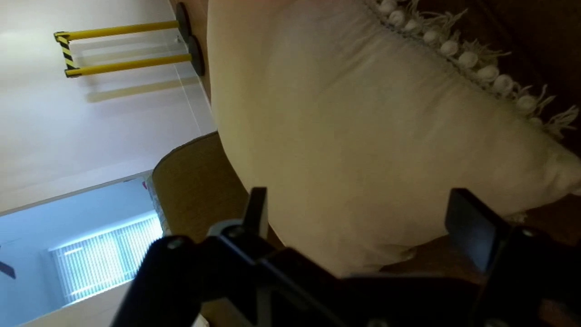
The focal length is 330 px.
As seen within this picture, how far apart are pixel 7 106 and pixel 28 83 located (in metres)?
0.233

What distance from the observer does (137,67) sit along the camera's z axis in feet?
9.891

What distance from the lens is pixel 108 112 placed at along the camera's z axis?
2.845 m

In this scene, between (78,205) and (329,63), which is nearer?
(329,63)

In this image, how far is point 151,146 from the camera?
2921 mm

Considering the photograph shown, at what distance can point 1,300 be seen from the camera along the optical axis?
9.024 feet

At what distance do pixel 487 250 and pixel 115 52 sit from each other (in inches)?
136.06

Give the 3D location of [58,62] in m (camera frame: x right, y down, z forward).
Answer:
(-1.944, -0.852, 2.770)

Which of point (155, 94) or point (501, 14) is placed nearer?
point (501, 14)

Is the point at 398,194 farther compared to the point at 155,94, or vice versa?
the point at 155,94

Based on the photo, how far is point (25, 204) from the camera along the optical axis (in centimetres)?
238.1

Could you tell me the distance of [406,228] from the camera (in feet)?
1.033

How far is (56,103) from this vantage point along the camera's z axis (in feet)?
8.780

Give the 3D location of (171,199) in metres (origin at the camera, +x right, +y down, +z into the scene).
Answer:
(-0.292, 0.083, 0.800)

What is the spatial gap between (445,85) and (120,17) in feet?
11.811

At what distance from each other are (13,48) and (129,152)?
1.169 metres

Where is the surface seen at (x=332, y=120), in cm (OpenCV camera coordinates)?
(3.6, -4.0, 30.2)

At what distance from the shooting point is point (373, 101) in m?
0.285

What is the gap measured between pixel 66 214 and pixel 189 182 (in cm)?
286.1

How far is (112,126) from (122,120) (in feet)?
0.348

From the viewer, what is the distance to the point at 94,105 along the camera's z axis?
110.75 inches
